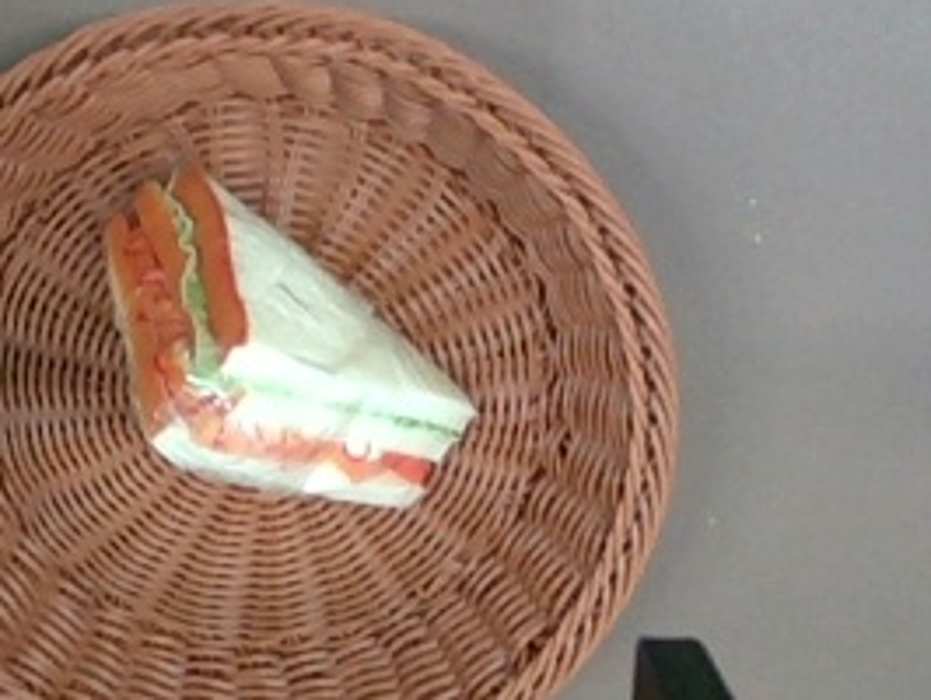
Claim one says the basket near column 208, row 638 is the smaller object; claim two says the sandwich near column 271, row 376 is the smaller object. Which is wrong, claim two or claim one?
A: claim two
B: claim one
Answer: B
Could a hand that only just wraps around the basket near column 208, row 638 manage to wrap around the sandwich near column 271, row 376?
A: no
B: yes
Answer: B
